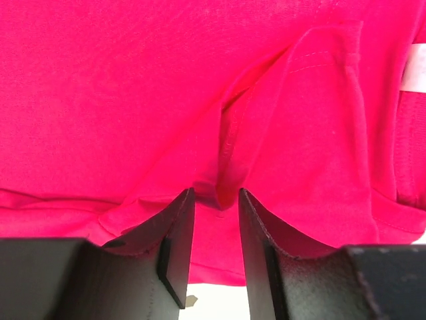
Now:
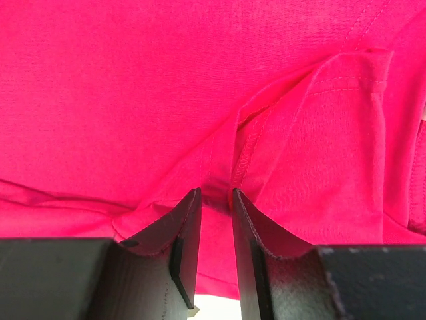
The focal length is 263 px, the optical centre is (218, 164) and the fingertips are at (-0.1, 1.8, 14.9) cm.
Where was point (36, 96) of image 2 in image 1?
[9, 97]
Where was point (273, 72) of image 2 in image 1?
[247, 54]
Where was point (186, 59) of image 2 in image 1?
[156, 47]
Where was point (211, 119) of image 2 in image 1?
[191, 108]
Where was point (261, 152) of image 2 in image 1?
[244, 139]
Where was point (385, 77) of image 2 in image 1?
[356, 48]
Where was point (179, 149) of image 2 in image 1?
[161, 141]
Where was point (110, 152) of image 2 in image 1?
[91, 149]
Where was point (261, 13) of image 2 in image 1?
out of view
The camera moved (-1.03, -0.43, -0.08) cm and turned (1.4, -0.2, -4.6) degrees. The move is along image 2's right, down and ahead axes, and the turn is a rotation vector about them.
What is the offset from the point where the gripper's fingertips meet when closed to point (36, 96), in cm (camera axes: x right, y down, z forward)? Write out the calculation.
Same point in image 1: (9, 97)
Lens distortion: small, but the point shifts too little to triangulate reliably
Estimated depth ≈ 14.6 cm
Right of the camera = (x - centre x) × depth / focal length = (36 - 218) × 14.6 / 263 = -10.1 cm
Down from the camera = (y - centre y) × depth / focal length = (96 - 164) × 14.6 / 263 = -3.8 cm
Offset = (right, down, depth) - fingertips = (-10.1, -3.8, 14.6) - (-0.1, 1.8, 14.9) = (-10.0, -5.6, -0.3) cm
Would the fingertips close on that exact spot? no
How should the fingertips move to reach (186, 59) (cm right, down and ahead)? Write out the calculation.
Same point in image 1: (156, 47)
Lens distortion: small
With the camera's turn undone = (156, 47) rotated by (-1.4, 0.2, 4.6) degrees = (167, 50)
Parallax in x = 167 - 186 = -19 px
Pixels from centre = 167 - 218 = -51 px
Depth = (focal length × move right - pixels from centre × move ahead) / parallax = (263 × (-1.03) - (-51) × (-0.08)) / (-19) = (-270.89 - 4.08) / (-19) = -274.97 / (-19) = 14.5 cm
Right of the camera = (x - centre x) × depth / focal length = (186 - 218) × 14.5 / 263 = -1.8 cm
Down from the camera = (y - centre y) × depth / focal length = (59 - 164) × 14.5 / 263 = -5.8 cm
Offset = (right, down, depth) - fingertips = (-1.8, -5.8, 14.5) - (-0.1, 1.8, 14.9) = (-1.7, -7.6, -0.4) cm
Would the fingertips close on that exact spot? no
